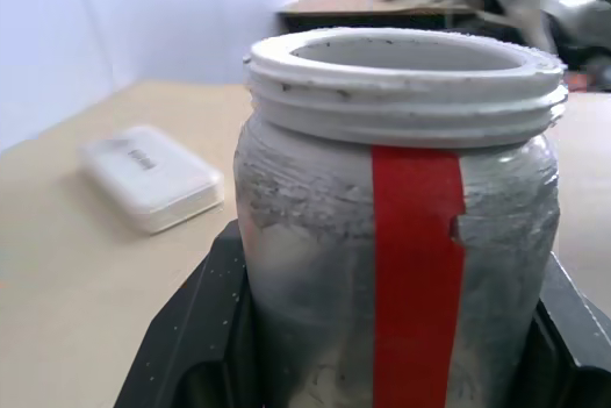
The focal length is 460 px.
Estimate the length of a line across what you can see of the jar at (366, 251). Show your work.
Real size ≈ 4.1 cm
Endpoints: (245, 251), (550, 251)
Size in pixels = 550 − 245 = 305 px
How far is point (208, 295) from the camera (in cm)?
6.5
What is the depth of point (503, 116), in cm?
5.4
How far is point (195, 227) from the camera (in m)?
0.41
